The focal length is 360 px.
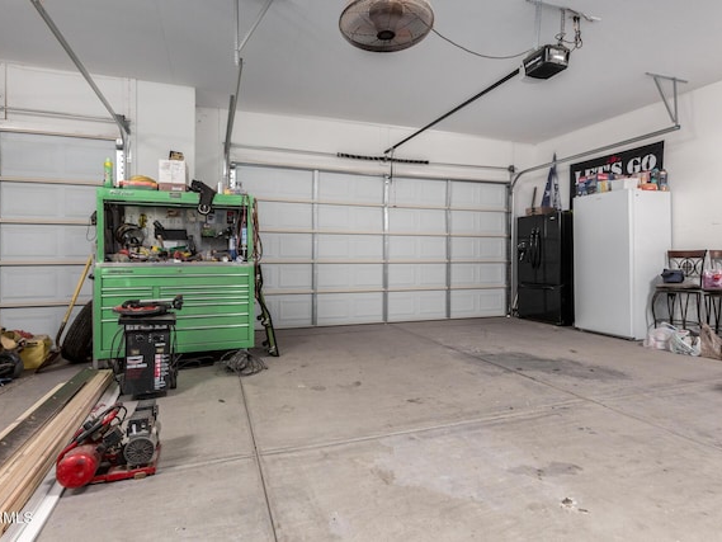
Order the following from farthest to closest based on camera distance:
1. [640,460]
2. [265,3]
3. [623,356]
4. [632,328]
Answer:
[632,328]
[623,356]
[265,3]
[640,460]

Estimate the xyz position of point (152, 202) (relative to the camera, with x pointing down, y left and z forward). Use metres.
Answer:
(-0.66, 2.00, 3.39)

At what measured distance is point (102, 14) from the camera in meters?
3.12

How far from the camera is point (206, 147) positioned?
5.01 metres

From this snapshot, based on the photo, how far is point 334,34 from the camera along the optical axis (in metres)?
3.49

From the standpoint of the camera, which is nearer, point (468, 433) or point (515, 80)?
point (468, 433)

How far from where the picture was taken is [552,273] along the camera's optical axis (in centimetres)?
579

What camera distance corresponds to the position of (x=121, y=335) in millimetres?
3169

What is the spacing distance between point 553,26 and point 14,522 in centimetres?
495

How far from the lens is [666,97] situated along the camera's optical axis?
16.1ft

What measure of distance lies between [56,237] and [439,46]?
15.7 feet

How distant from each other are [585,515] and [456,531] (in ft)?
1.78

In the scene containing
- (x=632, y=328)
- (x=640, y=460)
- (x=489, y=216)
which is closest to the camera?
(x=640, y=460)

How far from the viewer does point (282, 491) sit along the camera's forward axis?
5.20ft

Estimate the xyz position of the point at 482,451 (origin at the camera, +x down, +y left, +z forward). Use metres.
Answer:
(0.96, -0.65, 1.95)

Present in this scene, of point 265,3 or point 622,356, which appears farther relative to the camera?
point 622,356

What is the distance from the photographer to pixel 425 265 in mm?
6352

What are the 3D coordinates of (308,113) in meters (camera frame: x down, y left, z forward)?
(-2.38, 0.80, 5.44)

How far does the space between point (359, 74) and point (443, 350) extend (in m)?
3.37

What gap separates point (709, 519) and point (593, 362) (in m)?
2.46

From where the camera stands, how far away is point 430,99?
4.98m

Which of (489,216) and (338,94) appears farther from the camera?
(489,216)

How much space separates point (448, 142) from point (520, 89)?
5.99 feet
